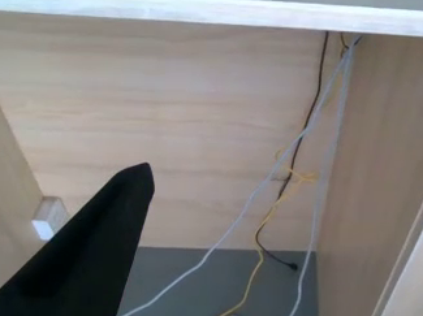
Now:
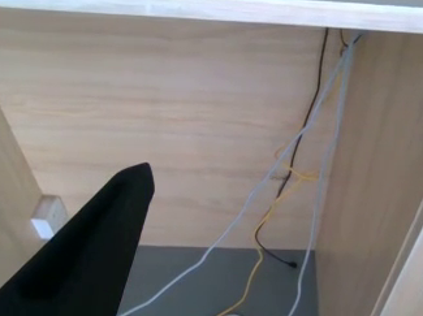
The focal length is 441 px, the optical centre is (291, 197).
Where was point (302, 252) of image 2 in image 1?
[303, 254]
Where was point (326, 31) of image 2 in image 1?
[326, 34]
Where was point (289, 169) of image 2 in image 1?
[290, 171]
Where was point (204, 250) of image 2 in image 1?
[205, 251]
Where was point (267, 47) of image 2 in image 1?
[267, 49]
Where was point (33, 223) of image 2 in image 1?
[33, 224]
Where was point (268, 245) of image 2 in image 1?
[269, 246]
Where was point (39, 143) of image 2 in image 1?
[40, 145]
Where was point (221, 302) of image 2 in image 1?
[222, 303]
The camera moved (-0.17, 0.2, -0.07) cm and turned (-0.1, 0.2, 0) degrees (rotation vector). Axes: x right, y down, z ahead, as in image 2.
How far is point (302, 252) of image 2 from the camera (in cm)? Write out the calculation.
In image 1: (303, 254)
Lens distortion: small
With the camera's turn undone = (303, 254) rotated by (0.1, -0.2, 0) degrees = (301, 253)
Parallax in x = 301 - 302 = -1 px, too small to triangulate
Depth by eye ≈ 126.6 cm
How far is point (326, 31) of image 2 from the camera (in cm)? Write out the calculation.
In image 1: (326, 34)
Lens distortion: small
With the camera's turn undone = (326, 34) rotated by (0.1, -0.2, 0) degrees = (324, 33)
Parallax in x = 324 - 326 = -2 px, too small to triangulate
Depth by eye ≈ 80.6 cm
